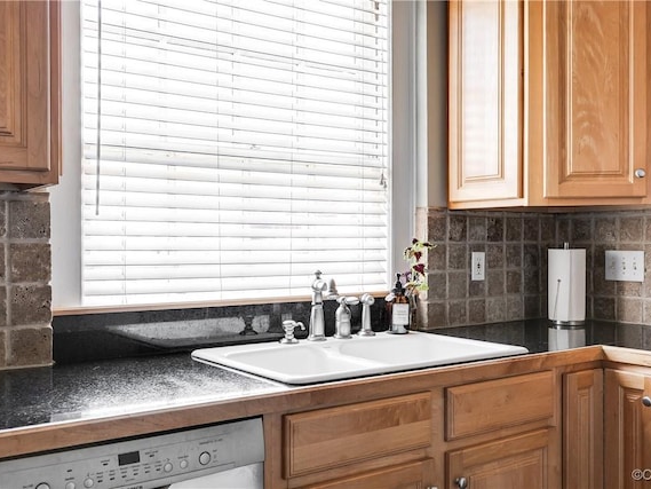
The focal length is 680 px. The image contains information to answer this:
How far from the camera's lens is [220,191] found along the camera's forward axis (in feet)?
6.75

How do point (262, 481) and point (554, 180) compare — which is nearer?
point (262, 481)

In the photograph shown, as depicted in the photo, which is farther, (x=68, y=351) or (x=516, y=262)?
(x=516, y=262)

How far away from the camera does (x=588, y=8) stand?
2.17 metres

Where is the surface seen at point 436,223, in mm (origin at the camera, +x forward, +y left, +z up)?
(2446, -402, 74)

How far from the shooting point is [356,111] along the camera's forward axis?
93.1 inches

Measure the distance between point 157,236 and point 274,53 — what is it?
70cm

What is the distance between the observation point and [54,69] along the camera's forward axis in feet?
4.71

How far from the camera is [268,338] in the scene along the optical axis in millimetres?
2095

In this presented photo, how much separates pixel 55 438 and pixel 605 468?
1607 mm

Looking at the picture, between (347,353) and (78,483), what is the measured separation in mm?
1026

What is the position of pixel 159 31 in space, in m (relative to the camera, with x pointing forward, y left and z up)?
(1.95, 0.47, 0.61)

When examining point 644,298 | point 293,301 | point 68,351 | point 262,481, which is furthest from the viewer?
point 644,298

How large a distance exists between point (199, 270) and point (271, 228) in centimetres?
28

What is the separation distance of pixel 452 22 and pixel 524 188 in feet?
2.24

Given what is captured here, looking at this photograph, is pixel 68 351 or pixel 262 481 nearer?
pixel 262 481

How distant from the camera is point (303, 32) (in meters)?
2.23

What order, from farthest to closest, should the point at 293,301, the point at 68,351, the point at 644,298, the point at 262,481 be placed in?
the point at 644,298 → the point at 293,301 → the point at 68,351 → the point at 262,481

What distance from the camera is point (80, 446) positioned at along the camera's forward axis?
1211 millimetres

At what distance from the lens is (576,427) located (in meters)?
1.98

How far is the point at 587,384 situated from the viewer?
200cm

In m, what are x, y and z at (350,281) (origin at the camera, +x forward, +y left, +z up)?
(2.35, -0.09, -0.13)

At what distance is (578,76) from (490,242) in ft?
2.33
